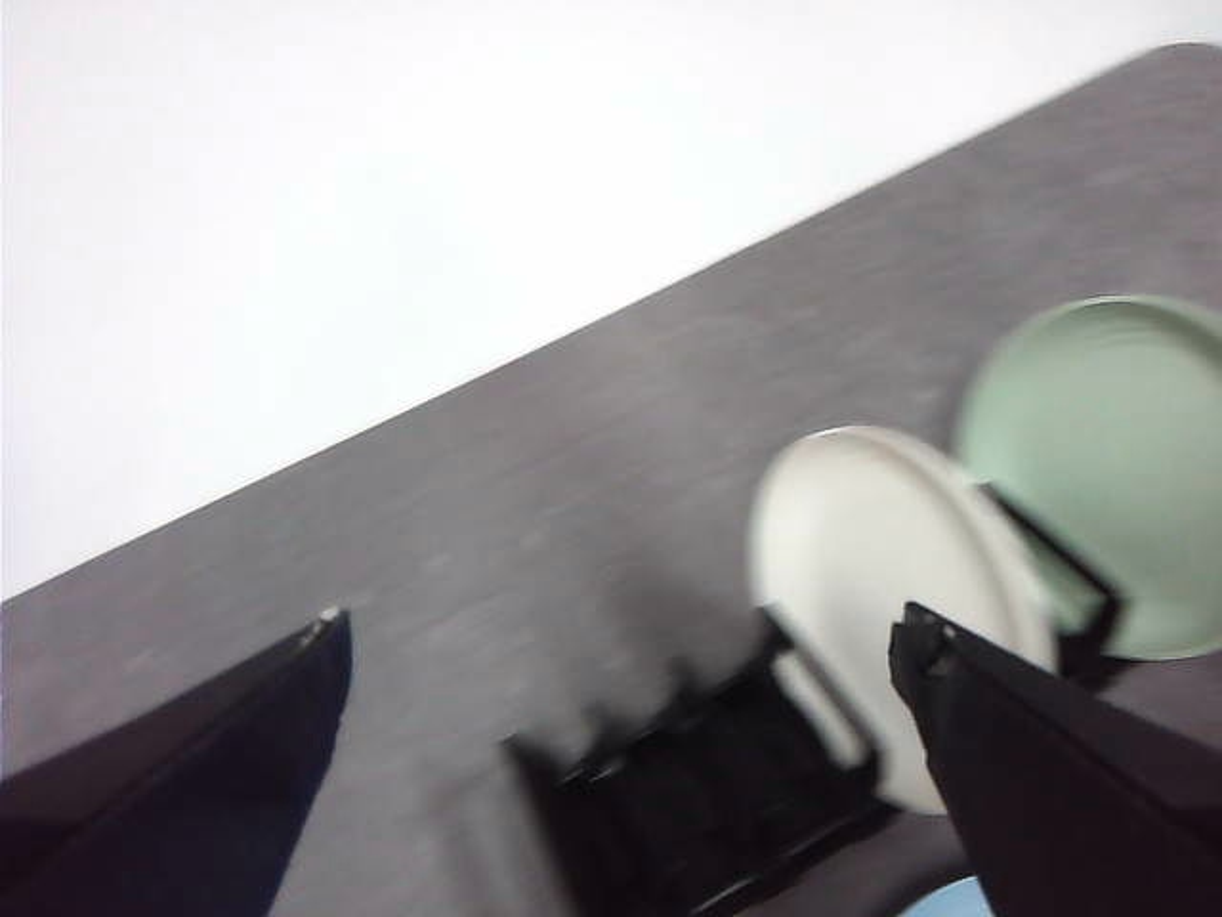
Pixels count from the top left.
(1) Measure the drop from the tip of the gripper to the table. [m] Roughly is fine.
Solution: around 0.40 meters
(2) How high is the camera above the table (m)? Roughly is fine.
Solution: around 0.51 meters
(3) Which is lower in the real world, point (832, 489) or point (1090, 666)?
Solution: point (1090, 666)
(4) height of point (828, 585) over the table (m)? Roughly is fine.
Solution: around 0.06 meters
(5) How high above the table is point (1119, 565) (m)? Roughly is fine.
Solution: around 0.04 meters
